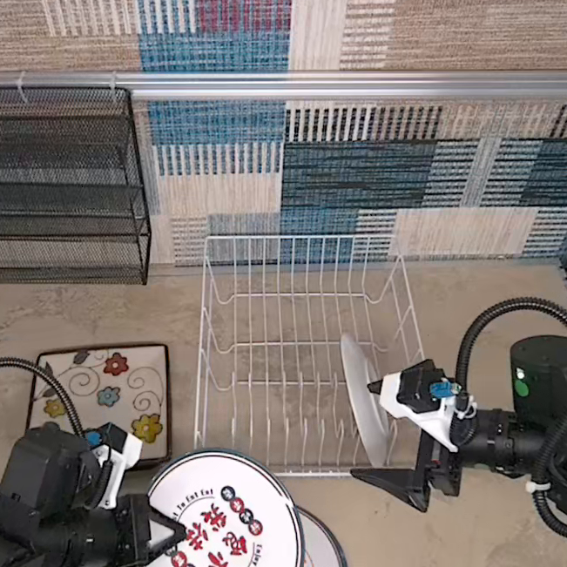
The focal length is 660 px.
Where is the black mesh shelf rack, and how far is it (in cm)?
(13, 185), 111.7 cm
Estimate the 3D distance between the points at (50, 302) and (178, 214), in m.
0.279
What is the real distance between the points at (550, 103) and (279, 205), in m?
0.455
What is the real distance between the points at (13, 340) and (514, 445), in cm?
83.6
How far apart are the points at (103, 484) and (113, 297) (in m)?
0.634
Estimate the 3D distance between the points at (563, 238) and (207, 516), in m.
0.898
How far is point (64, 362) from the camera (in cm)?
105.1
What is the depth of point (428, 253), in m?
1.260
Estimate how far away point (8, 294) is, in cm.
120.8
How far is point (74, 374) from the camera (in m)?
1.049
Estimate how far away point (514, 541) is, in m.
0.901
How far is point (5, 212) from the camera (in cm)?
115.7
